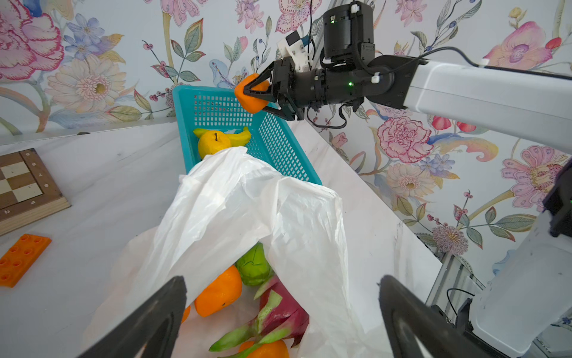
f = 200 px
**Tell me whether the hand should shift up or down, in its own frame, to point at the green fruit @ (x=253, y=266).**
Down.

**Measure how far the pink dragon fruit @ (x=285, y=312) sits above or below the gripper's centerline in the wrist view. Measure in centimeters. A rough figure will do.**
20 centimeters down.

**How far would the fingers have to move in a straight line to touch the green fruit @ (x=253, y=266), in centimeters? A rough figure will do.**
26 centimeters.

